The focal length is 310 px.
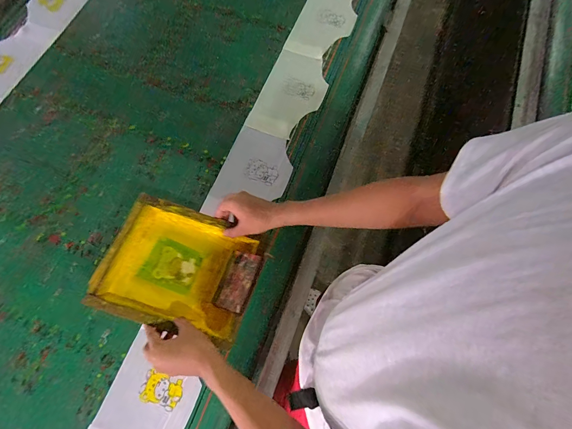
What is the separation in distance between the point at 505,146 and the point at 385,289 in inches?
8.19

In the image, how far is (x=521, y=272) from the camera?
0.22 meters

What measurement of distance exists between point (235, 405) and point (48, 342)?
0.50 m

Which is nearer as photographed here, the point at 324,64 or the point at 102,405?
the point at 102,405

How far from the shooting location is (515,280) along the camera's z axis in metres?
0.22

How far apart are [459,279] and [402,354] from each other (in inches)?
3.65

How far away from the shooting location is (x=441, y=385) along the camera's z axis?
237 mm

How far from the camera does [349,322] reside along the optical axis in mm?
401

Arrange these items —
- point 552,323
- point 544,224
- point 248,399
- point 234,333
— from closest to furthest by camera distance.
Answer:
point 552,323 < point 544,224 < point 248,399 < point 234,333

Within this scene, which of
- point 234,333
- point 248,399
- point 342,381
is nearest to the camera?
point 342,381

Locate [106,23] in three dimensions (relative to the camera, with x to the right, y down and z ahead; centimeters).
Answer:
(-45.2, -48.0, 76.7)

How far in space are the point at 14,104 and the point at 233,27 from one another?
626 millimetres

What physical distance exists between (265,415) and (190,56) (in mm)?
826

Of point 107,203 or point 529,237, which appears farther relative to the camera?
point 107,203

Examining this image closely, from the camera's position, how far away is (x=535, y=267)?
212 mm

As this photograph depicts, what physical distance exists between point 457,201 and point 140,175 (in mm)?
740

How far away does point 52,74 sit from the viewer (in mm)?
830

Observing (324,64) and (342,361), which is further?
(324,64)

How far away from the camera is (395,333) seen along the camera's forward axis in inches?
12.37

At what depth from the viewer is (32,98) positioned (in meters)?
0.83

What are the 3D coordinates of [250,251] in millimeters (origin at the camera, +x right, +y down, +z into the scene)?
(-80, 82, 688)

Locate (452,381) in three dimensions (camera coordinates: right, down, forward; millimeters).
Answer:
(126, 126, 231)

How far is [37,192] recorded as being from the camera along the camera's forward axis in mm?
814
